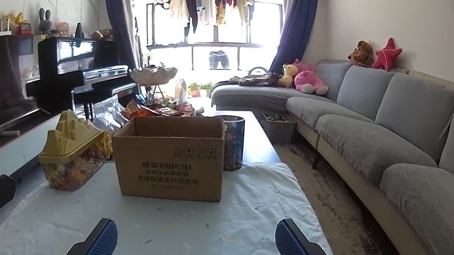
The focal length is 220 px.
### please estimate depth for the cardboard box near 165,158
42.1 cm

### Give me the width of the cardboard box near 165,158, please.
22.8 cm

